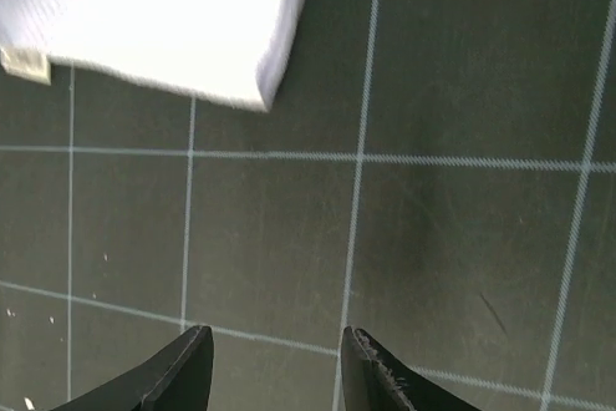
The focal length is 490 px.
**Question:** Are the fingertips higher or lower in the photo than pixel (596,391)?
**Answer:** In the photo, the fingertips appear higher than pixel (596,391).

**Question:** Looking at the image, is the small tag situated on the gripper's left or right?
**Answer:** My answer: left.

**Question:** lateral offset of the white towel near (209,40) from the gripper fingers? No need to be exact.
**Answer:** 4 cm left.

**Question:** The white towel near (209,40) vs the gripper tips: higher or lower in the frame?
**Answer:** The white towel near (209,40) is higher in the frame.

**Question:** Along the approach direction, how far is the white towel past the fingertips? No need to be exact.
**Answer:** Roughly 20 cm.

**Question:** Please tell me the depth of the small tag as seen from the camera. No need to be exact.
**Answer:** It's roughly 35 cm from the lens.

